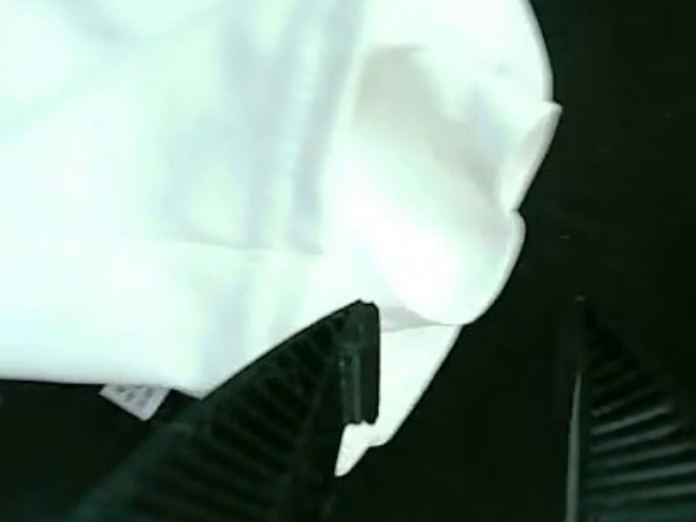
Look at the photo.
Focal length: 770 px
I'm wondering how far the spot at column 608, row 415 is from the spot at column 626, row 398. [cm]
0.5 cm.
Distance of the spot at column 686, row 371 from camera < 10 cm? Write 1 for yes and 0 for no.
0
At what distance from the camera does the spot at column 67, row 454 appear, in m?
0.230 m.
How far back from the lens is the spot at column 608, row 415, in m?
0.098 m.
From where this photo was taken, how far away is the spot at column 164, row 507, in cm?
9.0 cm.
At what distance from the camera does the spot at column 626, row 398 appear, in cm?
10.1 cm.
